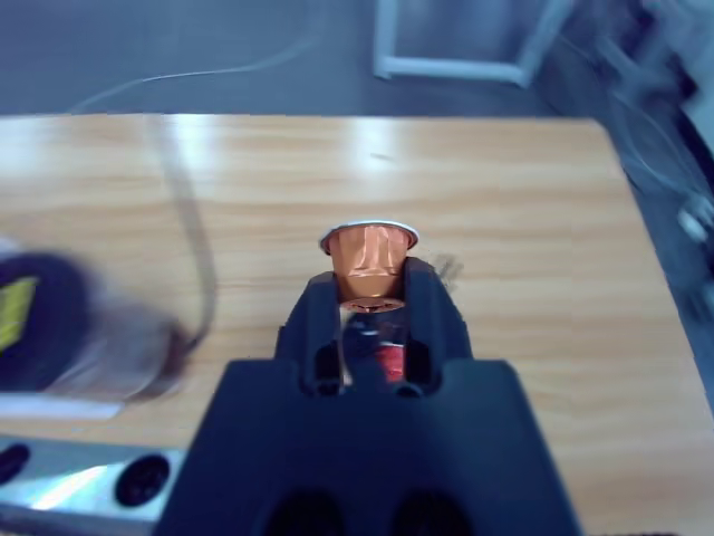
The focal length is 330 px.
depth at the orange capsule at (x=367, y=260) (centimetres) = 11.0
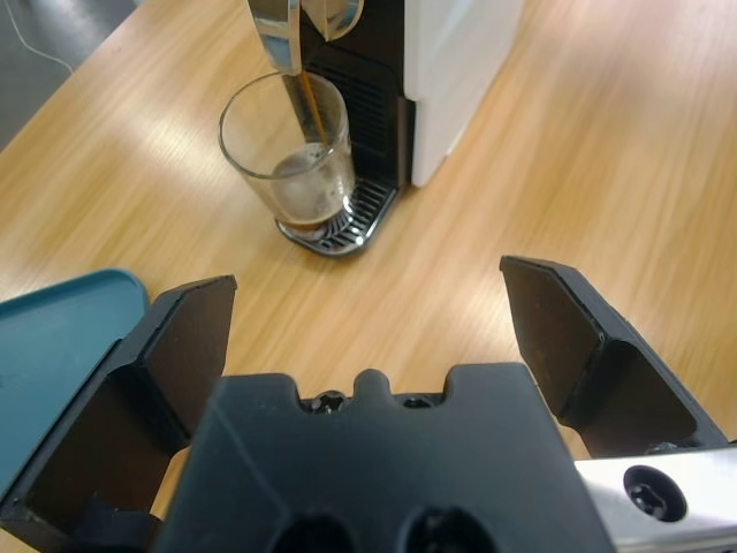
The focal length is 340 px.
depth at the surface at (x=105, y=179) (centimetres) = 32.0
